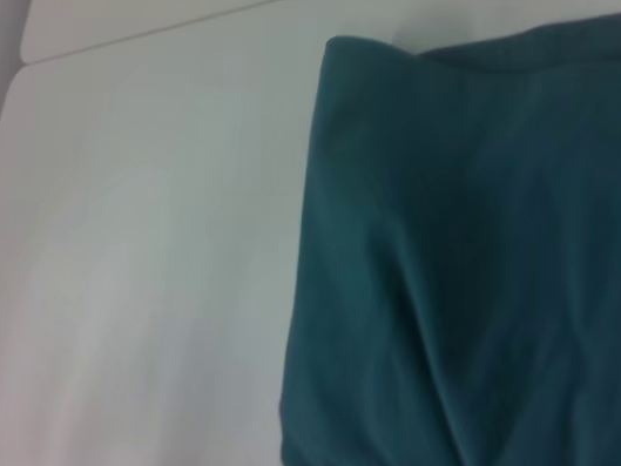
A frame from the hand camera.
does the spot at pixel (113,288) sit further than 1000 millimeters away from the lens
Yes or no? no
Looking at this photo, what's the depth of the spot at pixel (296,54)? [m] 0.443
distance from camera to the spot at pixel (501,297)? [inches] 12.2
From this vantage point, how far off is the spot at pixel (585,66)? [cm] 31.3
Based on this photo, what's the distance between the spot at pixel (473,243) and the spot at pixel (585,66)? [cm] 9.1
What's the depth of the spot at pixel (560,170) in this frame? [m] 0.308
